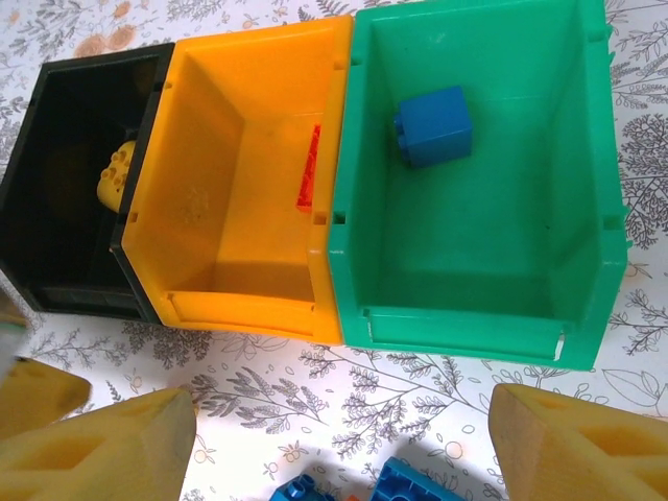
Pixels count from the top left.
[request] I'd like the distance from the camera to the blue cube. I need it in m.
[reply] about 0.240 m
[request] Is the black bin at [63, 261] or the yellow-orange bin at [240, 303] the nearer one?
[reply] the yellow-orange bin
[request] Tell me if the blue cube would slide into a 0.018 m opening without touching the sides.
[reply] no
